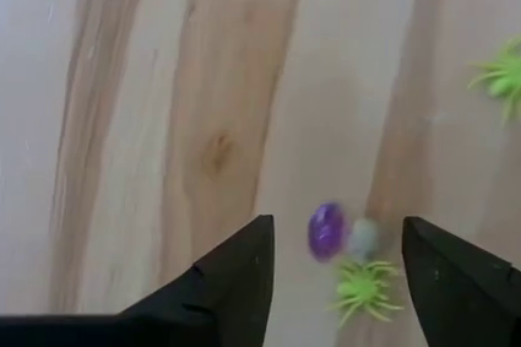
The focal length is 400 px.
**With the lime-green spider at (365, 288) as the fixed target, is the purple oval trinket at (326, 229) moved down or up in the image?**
down

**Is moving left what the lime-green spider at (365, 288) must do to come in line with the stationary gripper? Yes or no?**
yes

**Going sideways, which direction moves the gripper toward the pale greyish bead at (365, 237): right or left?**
right

